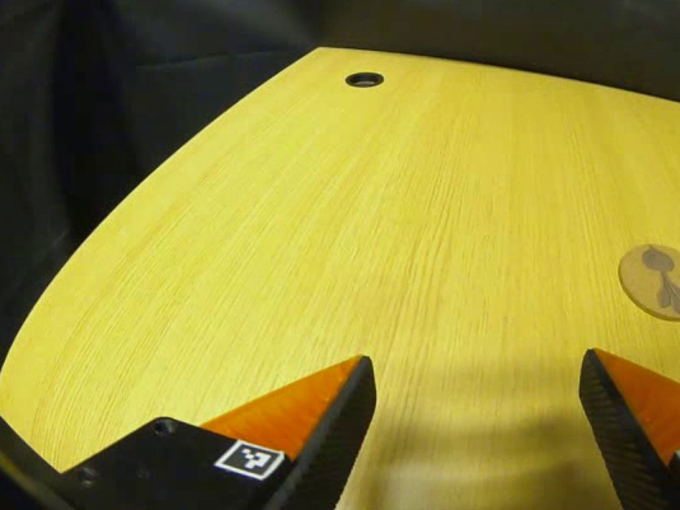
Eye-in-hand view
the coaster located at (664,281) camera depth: 23.8 centimeters.
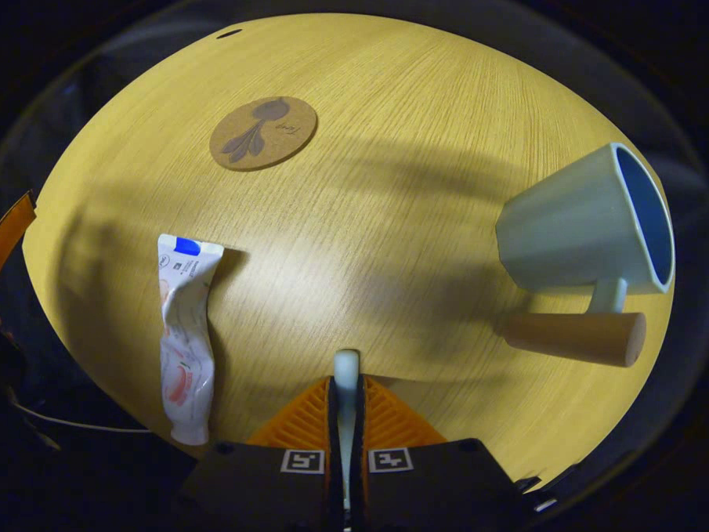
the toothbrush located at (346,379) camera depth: 12.2 centimeters.
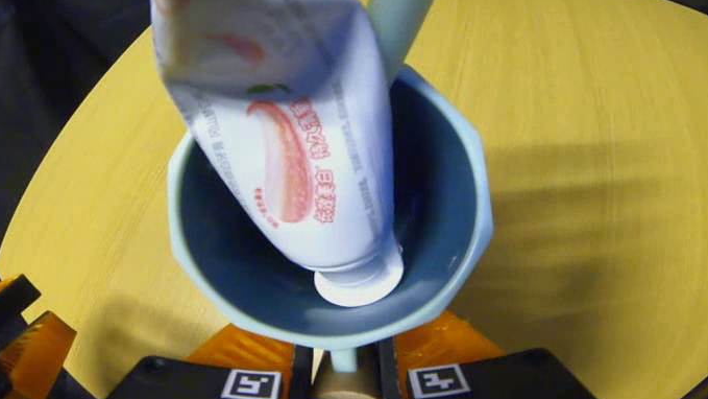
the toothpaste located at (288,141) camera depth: 6.6 centimeters.
